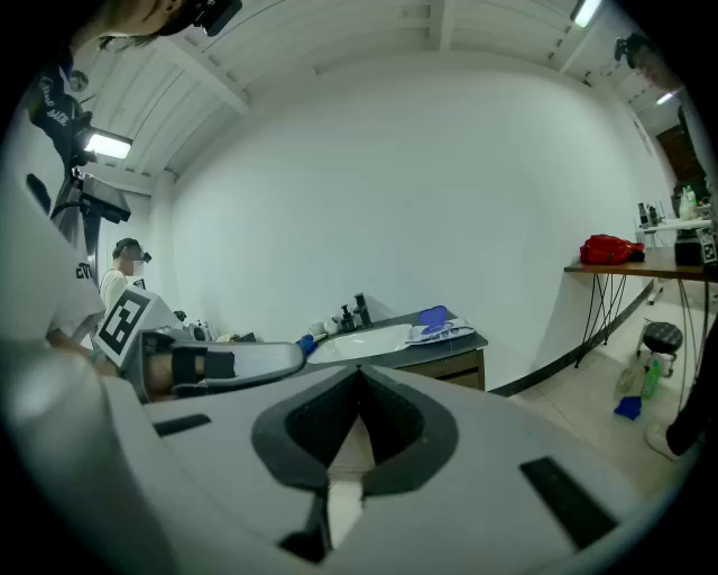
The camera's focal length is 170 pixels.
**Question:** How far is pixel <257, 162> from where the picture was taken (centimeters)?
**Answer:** It's 101.7 centimeters away.

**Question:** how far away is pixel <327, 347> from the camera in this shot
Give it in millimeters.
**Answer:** I'd say 811 millimeters.

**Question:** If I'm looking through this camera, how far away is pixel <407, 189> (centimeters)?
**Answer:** About 84.6 centimeters from the camera.

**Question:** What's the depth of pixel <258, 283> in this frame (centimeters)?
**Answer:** 105.3 centimeters.

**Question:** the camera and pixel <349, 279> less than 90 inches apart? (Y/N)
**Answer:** Y

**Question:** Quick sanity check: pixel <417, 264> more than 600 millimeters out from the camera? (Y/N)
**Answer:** Y

